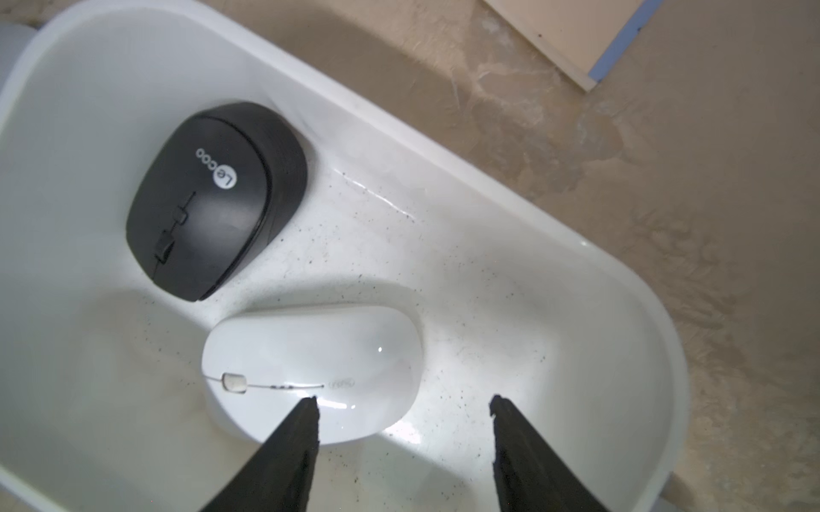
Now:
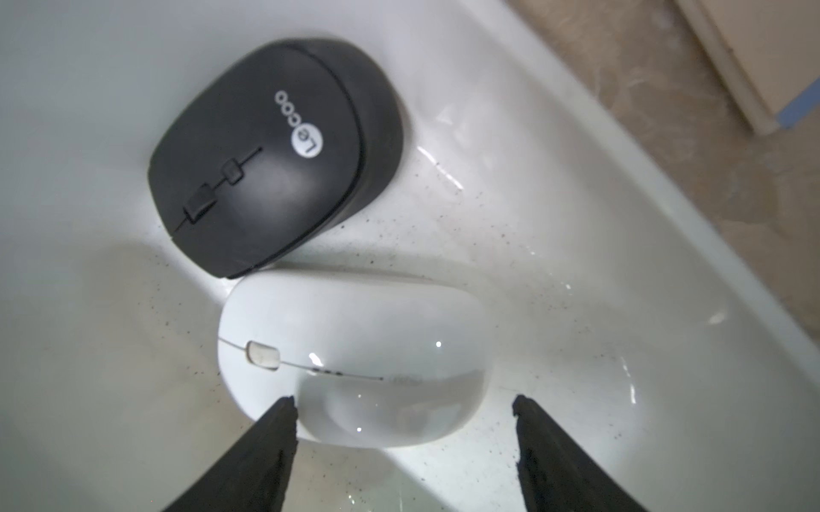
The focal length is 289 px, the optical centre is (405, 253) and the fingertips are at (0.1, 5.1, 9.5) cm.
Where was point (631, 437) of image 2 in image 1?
[552, 358]
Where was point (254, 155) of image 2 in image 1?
[191, 198]
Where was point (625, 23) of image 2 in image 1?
[463, 34]
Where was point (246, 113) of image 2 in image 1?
[180, 169]
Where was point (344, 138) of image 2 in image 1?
[252, 169]
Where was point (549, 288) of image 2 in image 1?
[455, 249]
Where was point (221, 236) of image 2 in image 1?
[185, 267]
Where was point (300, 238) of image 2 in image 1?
[241, 252]
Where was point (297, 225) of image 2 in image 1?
[235, 242]
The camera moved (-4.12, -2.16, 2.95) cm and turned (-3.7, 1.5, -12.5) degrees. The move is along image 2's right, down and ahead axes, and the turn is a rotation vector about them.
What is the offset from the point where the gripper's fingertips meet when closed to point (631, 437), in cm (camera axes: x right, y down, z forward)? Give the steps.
Same point in image 1: (552, 358)
Lens distortion: small
Without the rotation = (552, 358) rotated by (3.7, -1.5, 12.5) degrees = (516, 364)
Shift in x = 516 − 631 = -115 px
Pixels from centre = 516 − 405 = 111 px
Depth = (focal length × move right − pixels from centre × move ahead) ÷ shift = (289 × (-4.12) − 111 × 2.95) ÷ (-115) = (-1190.68 − 327.45) ÷ (-115) = -1518.13 ÷ (-115) = 13.2 cm
Right of the camera ≈ 10.4 cm
Down from the camera ≈ 7.9 cm
Offset = (right, down, depth) − fingertips = (10.4, 7.9, 13.2) − (0.1, 5.1, 9.5) = (10.3, 2.8, 3.7) cm
Between the fingers? no
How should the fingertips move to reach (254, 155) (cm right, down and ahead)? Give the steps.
Same point in image 1: (191, 198)
Lens distortion: small
Without the rotation = (191, 198) rotated by (3.7, -1.5, 12.5) degrees = (195, 129)
Shift in x = 195 − 254 = -59 px
Pixels from centre = 195 − 405 = -210 px
Depth = (focal length × move right − pixels from centre × move ahead) ÷ shift = (289 × (-4.12) − (-210) × 2.95) ÷ (-59) = (-1190.68 − (-619.5)) ÷ (-59) = -571.18 ÷ (-59) = 9.7 cm
Right of the camera ≈ -5.0 cm
Down from the camera ≈ -3.1 cm
Offset = (right, down, depth) − fingertips = (-5.0, -3.1, 9.7) − (0.1, 5.1, 9.5) = (-5.1, -8.2, 0.2) cm
Between the fingers? no
